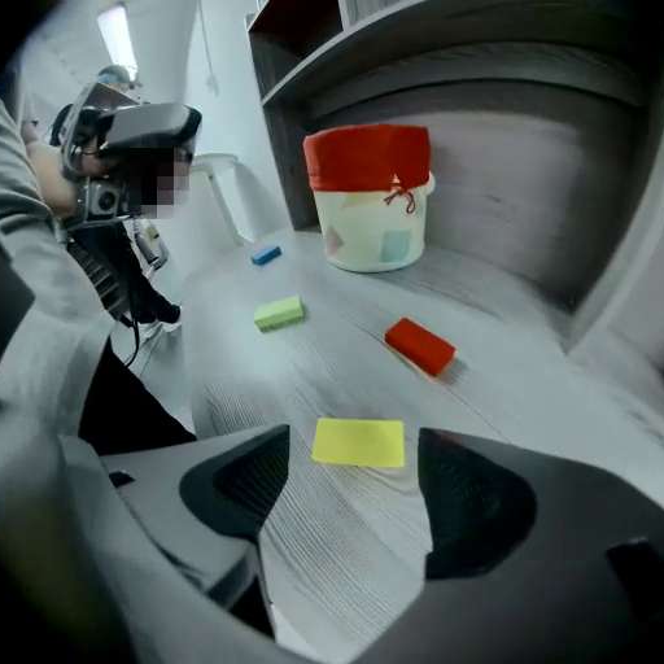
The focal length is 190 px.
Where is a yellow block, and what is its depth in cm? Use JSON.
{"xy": [358, 442], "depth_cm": 11.8}
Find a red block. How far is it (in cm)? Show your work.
Location: (420, 344)
Endpoints: (393, 326), (447, 365)
Size in the image = √((447 - 393)² + (365 - 326)²) = 67 px
Physical size ≈ 6.1 cm
Distance = focal length · physical size / size in the image = 190 · 6.1 / 67 = 17.3 cm
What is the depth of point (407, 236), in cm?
26.1
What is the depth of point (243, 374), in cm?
18.7
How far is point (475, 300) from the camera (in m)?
0.225
